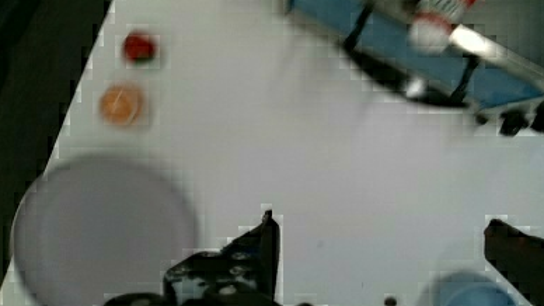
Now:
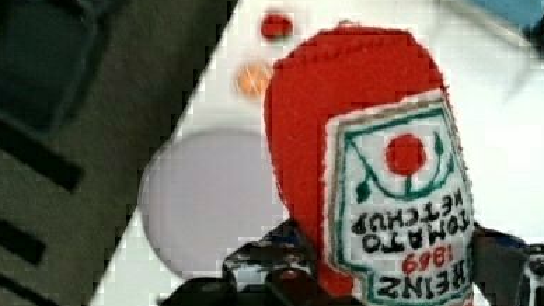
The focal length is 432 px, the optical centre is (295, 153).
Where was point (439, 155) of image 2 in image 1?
out of view
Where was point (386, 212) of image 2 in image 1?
out of view
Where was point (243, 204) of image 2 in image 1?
[402, 192]
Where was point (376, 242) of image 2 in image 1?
out of view
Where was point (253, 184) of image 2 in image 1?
[409, 171]
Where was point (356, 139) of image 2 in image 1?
out of view
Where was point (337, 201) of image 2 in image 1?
out of view
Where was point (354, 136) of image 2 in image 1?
out of view
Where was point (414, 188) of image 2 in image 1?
out of view
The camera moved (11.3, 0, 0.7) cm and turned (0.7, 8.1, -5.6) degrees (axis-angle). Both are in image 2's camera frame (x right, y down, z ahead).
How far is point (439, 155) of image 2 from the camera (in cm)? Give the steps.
Same point in image 1: out of view, so can't triangulate
Depth ~ 13.3 cm
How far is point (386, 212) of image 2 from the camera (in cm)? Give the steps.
Same point in image 1: out of view, so can't triangulate
Depth ~ 12.8 cm
